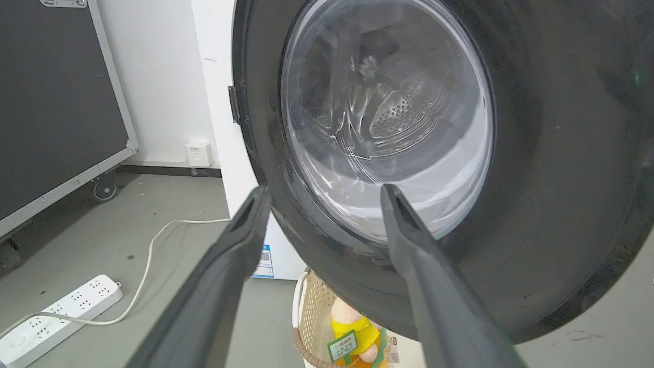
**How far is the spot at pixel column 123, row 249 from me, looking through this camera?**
Depth: 33.3 inches.

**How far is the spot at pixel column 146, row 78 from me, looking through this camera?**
Depth: 40.5 inches.

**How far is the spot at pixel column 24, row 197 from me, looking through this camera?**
Depth: 28.8 inches.

